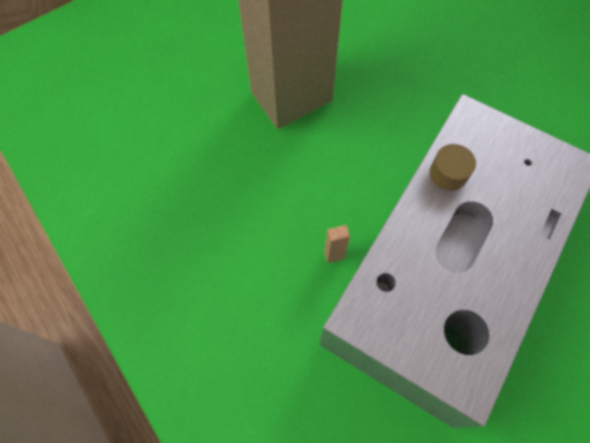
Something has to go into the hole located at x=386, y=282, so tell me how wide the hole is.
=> around 1.3 centimetres
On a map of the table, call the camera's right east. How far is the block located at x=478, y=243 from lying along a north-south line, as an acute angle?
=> around 33 deg
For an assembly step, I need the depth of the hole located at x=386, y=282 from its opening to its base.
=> around 2.3 centimetres
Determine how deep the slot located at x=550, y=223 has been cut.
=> around 0.8 centimetres
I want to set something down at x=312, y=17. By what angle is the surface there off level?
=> around 90 deg
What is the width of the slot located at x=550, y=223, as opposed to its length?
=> around 0.7 centimetres
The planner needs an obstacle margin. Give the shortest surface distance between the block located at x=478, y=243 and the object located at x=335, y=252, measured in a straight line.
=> around 1.7 centimetres
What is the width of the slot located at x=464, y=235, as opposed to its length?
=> around 2.7 centimetres
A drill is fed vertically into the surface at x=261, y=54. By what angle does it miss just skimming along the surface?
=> around 0 deg
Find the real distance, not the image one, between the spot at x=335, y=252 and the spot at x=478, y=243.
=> around 10.3 centimetres
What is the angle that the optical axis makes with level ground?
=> around 67 deg
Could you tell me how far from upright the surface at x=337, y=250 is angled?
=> around 0 deg
